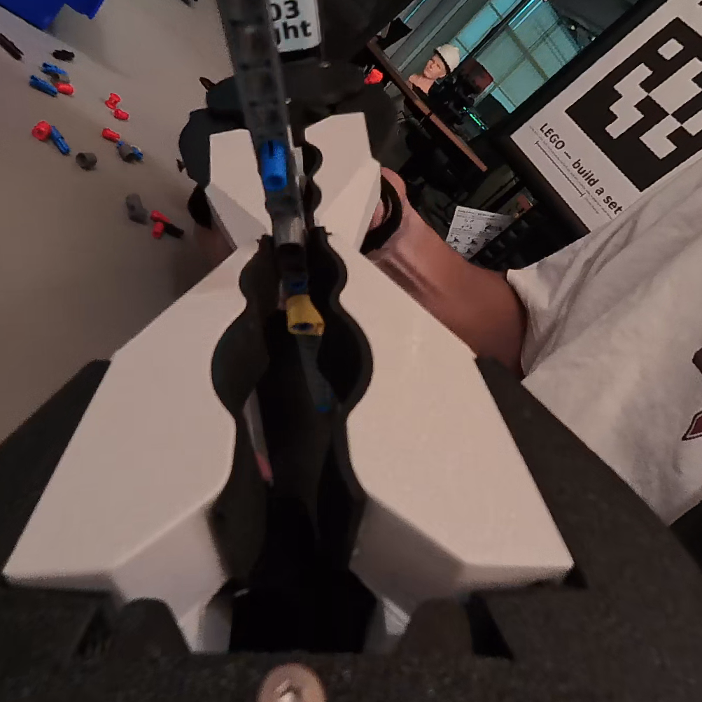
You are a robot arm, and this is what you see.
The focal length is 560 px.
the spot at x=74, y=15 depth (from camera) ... 393 mm
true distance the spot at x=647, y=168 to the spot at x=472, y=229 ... 1878 mm
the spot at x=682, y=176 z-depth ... 381 mm
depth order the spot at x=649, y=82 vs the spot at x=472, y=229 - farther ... the spot at x=472, y=229
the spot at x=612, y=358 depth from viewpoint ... 338 mm
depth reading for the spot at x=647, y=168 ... 678 mm
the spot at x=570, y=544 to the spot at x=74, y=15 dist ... 488 mm
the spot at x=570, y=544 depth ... 72 mm
